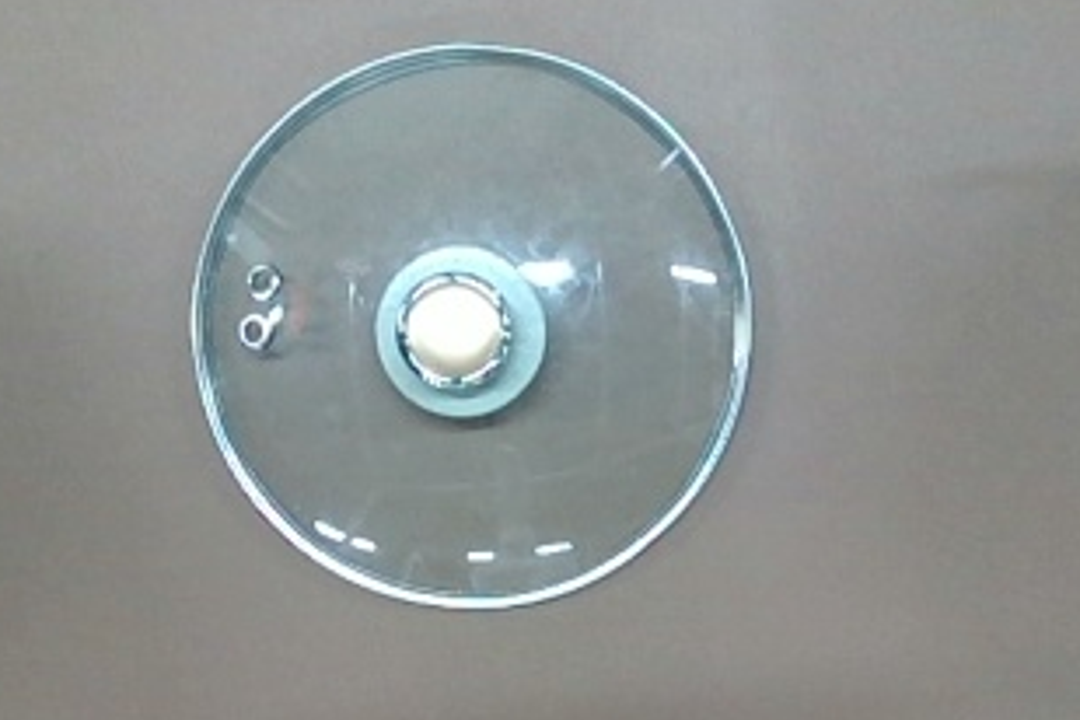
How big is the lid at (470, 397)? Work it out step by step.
Real size ≈ 24.2 cm
Endpoints: (470, 47), (470, 609)
Size in pixels = 609 − 47 = 562 px
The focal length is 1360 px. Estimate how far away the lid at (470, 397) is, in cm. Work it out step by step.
Depth = focal length × real size / size in pixels = 1360 × 24.2 / 562 = 58.6 cm
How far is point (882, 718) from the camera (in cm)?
59.7
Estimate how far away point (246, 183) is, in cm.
58.3
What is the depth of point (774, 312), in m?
0.582
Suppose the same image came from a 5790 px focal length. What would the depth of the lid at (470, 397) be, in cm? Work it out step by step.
Depth = focal length × real size / size in pixels = 5790 × 24.2 / 562 = 249.3 cm
